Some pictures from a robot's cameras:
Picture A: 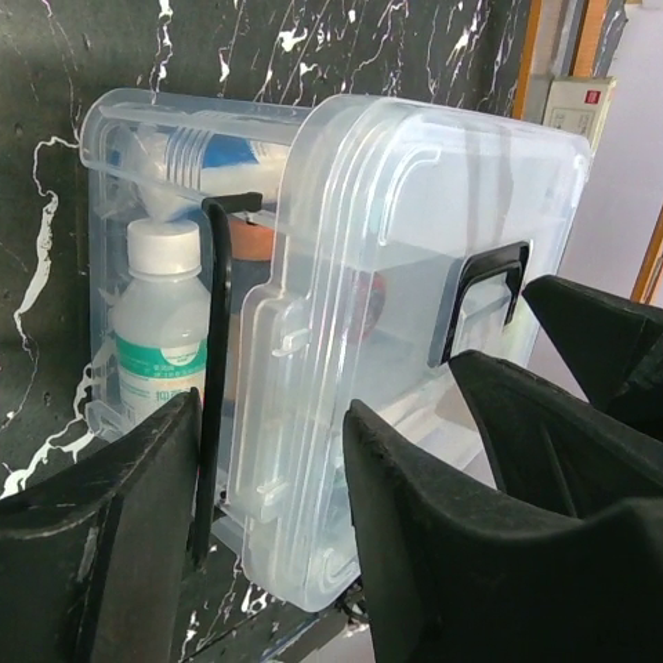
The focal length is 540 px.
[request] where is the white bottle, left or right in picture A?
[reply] Left.
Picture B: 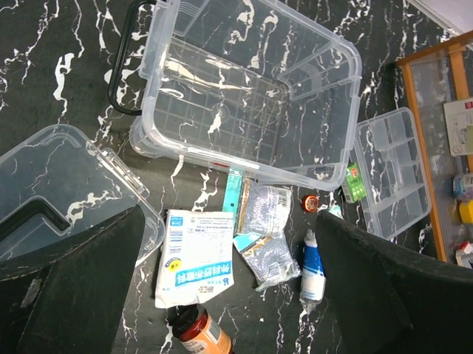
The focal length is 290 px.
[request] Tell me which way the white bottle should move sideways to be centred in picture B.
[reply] Left.
